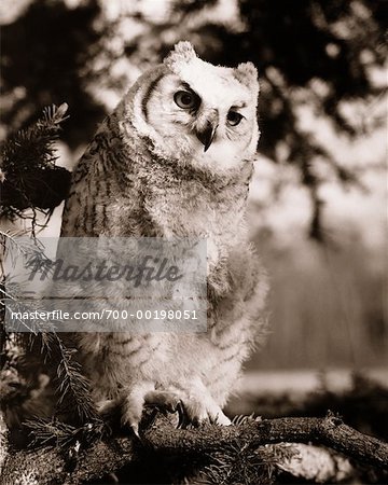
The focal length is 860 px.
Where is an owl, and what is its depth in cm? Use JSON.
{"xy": [175, 196], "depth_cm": 92.8}
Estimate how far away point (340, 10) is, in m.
1.072
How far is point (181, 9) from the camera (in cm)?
106.0
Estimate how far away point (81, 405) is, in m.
0.854
